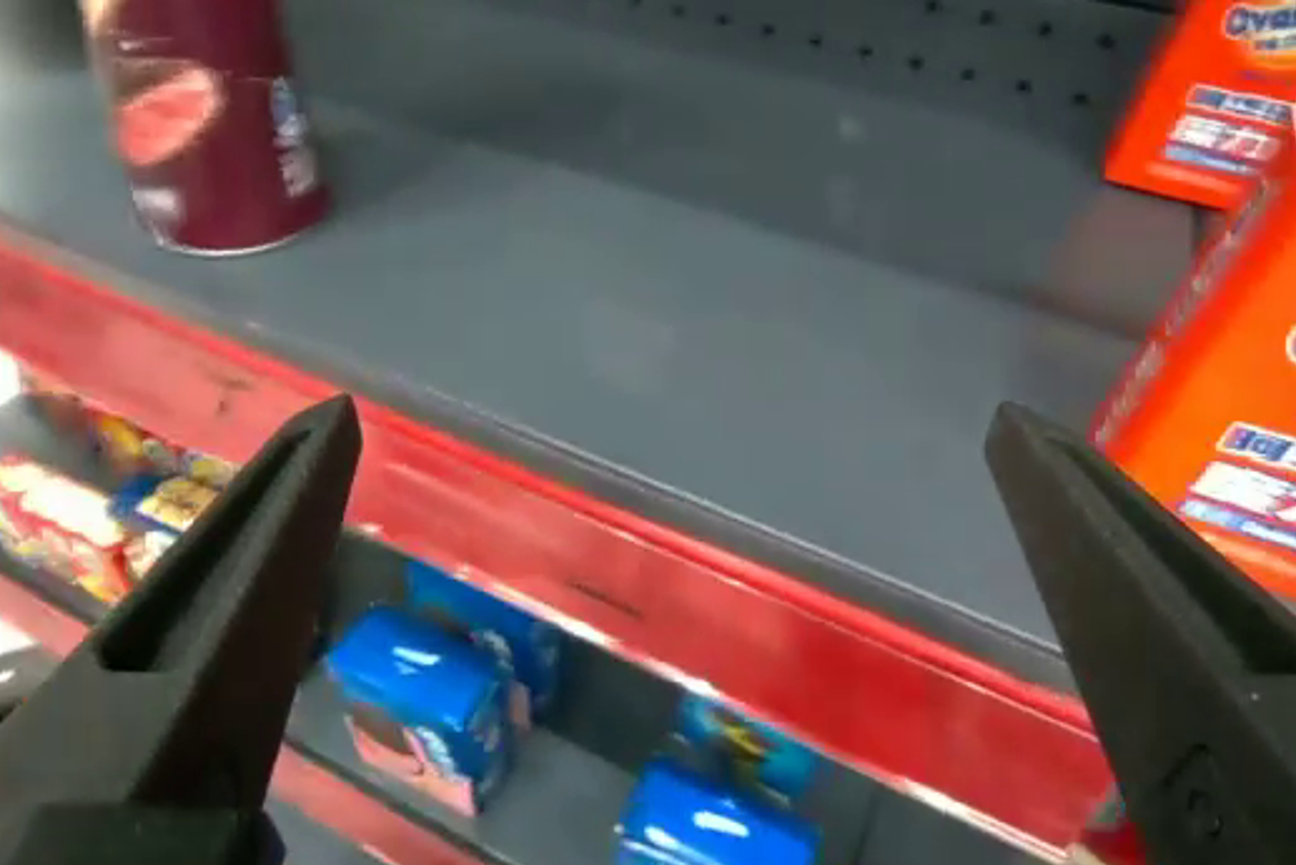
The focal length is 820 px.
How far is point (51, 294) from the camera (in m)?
0.274
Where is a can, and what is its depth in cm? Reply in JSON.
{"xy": [191, 61], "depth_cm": 23.6}
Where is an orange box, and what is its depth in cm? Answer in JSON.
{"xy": [1262, 417], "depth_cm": 17.4}
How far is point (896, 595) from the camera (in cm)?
19.7
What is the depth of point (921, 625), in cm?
19.3
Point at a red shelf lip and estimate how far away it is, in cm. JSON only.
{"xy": [399, 841], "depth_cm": 56.7}
